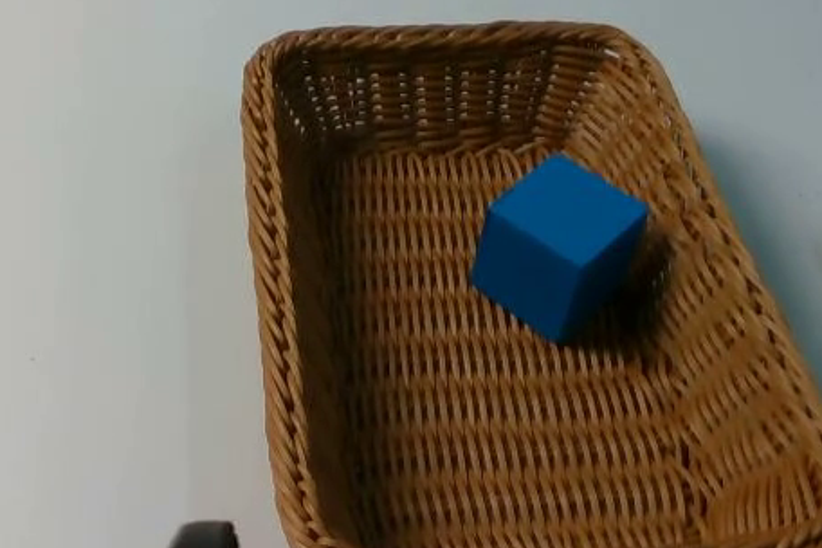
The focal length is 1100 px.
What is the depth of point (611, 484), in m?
0.444
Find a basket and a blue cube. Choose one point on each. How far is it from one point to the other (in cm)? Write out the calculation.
Basket: pixel (471, 465), depth ~ 44.7 cm
Blue cube: pixel (563, 231), depth ~ 45.7 cm
Offset in the image plane ~ 10.3 cm
Depth offset = 45.7 - 44.7 = 1.0 cm
Straight-line distance = sqrt(offset in the image plane**2 + depth offset**2) = sqrt(10.3**2 + 1.0**2) = 10.3 cm
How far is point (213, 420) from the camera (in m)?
0.468
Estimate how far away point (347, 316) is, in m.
0.497
